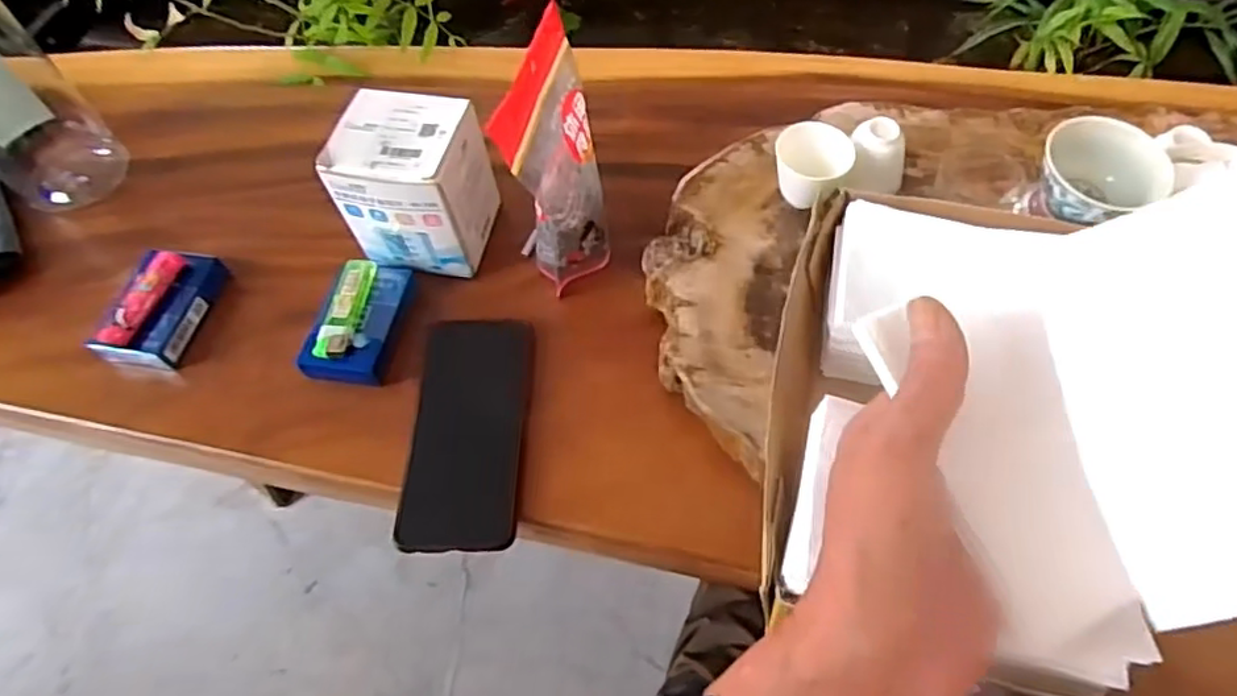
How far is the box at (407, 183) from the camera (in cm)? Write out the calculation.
Opposite edges: (410, 92), (410, 269)
Real size across the line of sight ≈ 13.3 cm
Size in pixels = 269 - 92 = 177 px
Focal length ≈ 750 px
Distance from the camera = focal length × real size / size in pixels = 750 × 13.3 / 177 = 56.4 cm
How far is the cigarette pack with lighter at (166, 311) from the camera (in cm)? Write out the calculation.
Opposite edges: (191, 252), (123, 365)
Real size across the line of sight ≈ 9.8 cm
Size in pixels = √((191 - 123)² + (365 - 252)²) = 132 px
Distance from the camera = focal length × real size / size in pixels = 750 × 9.8 / 132 = 55.7 cm
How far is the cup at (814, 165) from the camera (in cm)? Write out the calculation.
Opposite edges: (810, 120), (810, 209)
Real size across the line of sight ≈ 6.5 cm
Size in pixels = 209 - 120 = 89 px
Distance from the camera = focal length × real size / size in pixels = 750 × 6.5 / 89 = 54.8 cm
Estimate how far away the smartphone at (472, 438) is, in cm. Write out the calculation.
Opposite edges: (479, 320), (453, 552)
Real size across the line of sight ≈ 15.7 cm
Size in pixels = √((479 - 453)² + (552 - 320)²) = 233 px
Distance from the camera = focal length × real size / size in pixels = 750 × 15.7 / 233 = 50.5 cm
